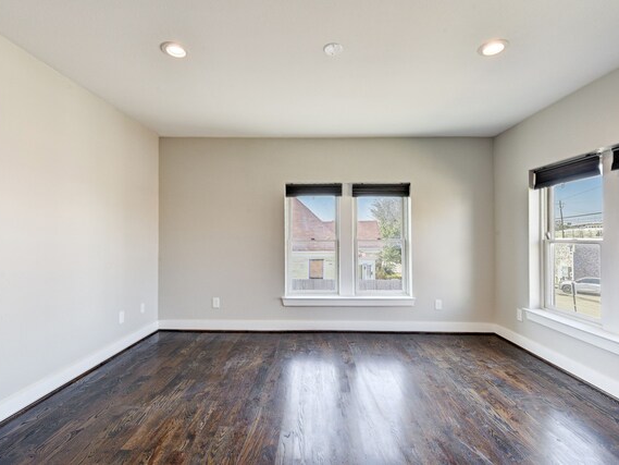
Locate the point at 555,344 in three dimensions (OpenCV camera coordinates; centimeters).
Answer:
(233, 106, 300)

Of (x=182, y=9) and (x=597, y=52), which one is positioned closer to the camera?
(x=182, y=9)

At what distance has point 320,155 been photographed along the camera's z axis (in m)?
3.93

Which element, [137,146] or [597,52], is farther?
[137,146]

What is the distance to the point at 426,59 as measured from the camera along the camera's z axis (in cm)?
222

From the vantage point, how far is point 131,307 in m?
3.32

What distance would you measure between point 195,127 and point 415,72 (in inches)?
96.6

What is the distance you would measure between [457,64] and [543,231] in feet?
6.87

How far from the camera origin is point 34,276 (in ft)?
7.05

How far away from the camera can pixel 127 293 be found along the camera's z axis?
3.26 metres

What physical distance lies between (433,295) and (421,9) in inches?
123

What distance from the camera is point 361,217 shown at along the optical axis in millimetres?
4025

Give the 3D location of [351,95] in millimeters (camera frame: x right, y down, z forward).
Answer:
(373, -1226, 2745)

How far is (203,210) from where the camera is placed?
3.88 meters

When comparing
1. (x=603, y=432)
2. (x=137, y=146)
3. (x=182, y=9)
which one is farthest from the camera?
(x=137, y=146)

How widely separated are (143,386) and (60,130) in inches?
86.4

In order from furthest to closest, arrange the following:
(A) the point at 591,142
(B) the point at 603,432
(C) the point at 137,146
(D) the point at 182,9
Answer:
(C) the point at 137,146 > (A) the point at 591,142 > (B) the point at 603,432 > (D) the point at 182,9

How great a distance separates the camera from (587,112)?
8.68ft

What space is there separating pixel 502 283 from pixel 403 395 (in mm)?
2219

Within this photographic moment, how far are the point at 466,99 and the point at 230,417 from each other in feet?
10.8

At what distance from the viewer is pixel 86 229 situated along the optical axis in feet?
8.77

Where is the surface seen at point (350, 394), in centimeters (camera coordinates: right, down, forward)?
(32, 126, 239)

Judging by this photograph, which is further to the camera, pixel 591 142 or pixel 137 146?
pixel 137 146
